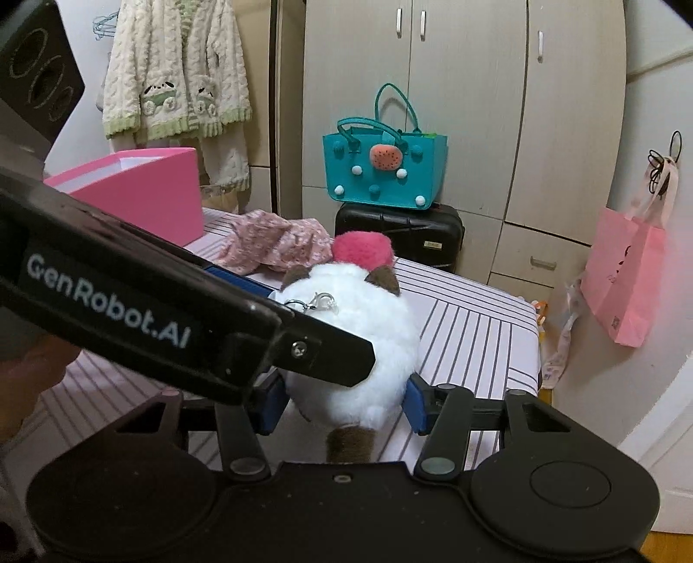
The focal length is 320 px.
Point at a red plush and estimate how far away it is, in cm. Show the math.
Location: (369, 251)
Edge pixels: (332, 251), (393, 251)
Size in pixels = 393 - 332 = 61 px
Actual size: about 5.4 cm
Depth = focal length * actual size / size in pixels = 320 * 5.4 / 61 = 28.3 cm
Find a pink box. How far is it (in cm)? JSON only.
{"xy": [150, 188], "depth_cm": 27.2}
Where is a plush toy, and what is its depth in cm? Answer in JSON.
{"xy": [364, 303], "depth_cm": 12.6}
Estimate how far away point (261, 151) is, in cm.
119.8
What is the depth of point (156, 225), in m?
0.295
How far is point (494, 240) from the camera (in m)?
0.963
